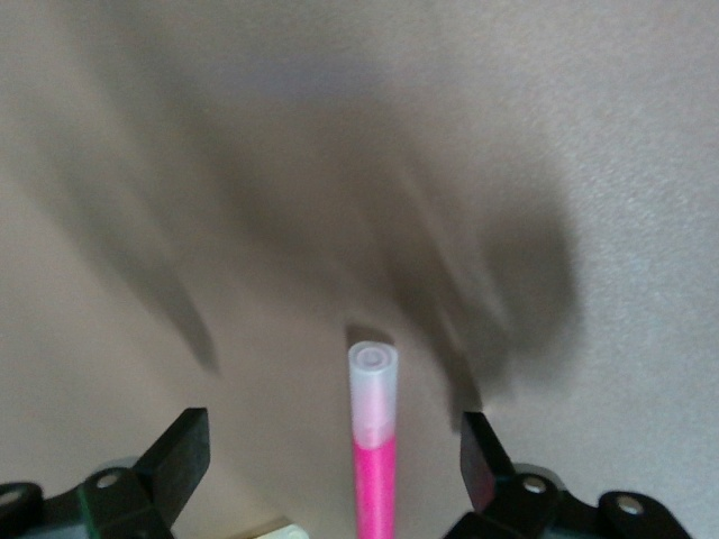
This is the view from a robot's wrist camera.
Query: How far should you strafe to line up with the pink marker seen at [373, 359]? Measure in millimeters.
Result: From here, 14 millimetres right.
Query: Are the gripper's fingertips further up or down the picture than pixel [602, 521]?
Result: The gripper's fingertips are further up in the picture.
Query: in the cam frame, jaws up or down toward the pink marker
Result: Up, in its own frame.
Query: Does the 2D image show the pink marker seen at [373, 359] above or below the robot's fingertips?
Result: The pink marker seen at [373, 359] appears above the robot's fingertips in the 2D image.
